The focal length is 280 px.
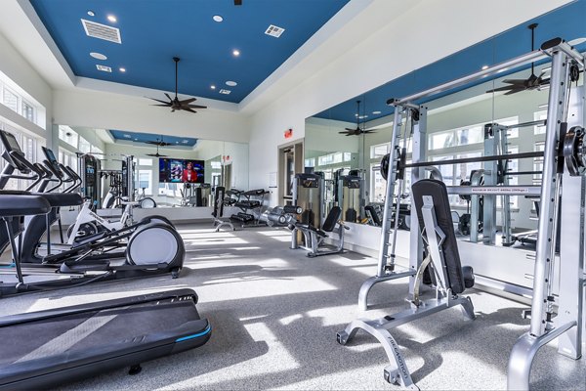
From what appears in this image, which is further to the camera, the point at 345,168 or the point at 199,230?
the point at 199,230

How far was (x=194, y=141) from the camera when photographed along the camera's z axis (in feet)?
30.8

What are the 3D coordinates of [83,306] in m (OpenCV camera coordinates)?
(-1.55, 0.82, 2.07)

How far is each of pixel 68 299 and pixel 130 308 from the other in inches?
44.5

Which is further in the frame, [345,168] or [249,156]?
[249,156]

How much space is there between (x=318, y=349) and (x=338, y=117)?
15.7ft

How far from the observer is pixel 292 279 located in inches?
134

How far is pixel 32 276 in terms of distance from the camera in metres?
2.96

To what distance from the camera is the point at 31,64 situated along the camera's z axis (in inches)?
228

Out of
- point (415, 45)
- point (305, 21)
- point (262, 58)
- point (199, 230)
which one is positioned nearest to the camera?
point (415, 45)

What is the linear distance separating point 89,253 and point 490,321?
4.33 meters

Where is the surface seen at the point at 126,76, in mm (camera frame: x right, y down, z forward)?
(-4289, -3056, 7215)

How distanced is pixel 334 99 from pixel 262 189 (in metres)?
4.08

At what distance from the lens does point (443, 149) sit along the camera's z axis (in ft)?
13.4

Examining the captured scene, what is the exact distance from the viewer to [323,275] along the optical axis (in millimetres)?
3584

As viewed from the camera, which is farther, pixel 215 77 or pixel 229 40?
pixel 215 77

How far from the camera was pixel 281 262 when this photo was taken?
4.19 metres

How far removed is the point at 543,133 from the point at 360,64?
10.1ft

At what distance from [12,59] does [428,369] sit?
7547 millimetres

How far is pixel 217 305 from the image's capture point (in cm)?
261

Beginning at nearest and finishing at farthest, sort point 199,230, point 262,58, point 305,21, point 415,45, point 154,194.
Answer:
point 415,45 → point 305,21 → point 262,58 → point 199,230 → point 154,194

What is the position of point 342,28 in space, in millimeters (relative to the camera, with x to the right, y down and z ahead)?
(812, -2742, 4613)

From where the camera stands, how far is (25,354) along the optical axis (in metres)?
1.49
